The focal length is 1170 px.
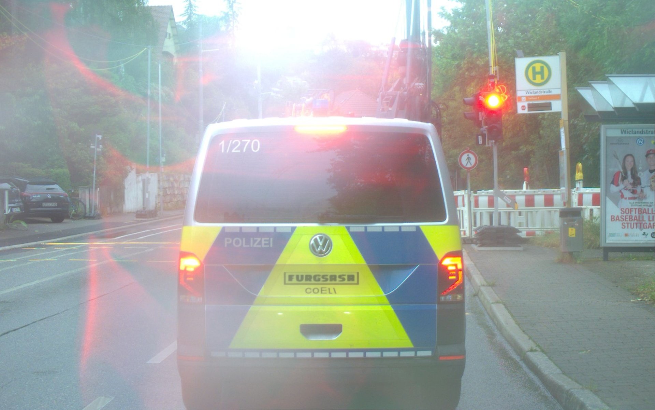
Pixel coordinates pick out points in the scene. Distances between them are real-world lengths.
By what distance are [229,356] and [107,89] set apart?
38.1 meters

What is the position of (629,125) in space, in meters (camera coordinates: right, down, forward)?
(4.93, -1.21, 18.96)

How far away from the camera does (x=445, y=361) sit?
6.93 metres

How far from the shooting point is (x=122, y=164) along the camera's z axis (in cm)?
4352

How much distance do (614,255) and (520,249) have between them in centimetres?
196

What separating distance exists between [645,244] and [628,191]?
34.7 inches

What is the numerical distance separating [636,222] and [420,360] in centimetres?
1280

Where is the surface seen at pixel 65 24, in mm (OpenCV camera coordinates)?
(-10826, -7272, 48704)

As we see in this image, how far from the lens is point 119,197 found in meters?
43.9

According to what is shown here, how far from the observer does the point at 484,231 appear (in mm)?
22624

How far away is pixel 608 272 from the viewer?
17.1 meters

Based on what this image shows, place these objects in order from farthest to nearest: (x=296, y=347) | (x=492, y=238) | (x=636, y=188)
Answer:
(x=492, y=238), (x=636, y=188), (x=296, y=347)

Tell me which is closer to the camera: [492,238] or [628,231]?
[628,231]

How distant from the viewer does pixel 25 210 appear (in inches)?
1361

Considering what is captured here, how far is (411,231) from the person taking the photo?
276 inches

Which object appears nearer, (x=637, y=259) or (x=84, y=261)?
(x=637, y=259)

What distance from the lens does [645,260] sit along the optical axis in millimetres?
19330

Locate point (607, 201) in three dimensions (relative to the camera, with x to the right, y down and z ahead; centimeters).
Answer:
(560, 2, 2324)

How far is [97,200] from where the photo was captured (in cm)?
4090

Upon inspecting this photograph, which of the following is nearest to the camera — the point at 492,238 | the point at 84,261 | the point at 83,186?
the point at 84,261

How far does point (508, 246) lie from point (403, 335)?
50.6 feet

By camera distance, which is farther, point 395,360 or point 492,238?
point 492,238

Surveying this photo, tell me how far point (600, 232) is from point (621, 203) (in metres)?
3.51
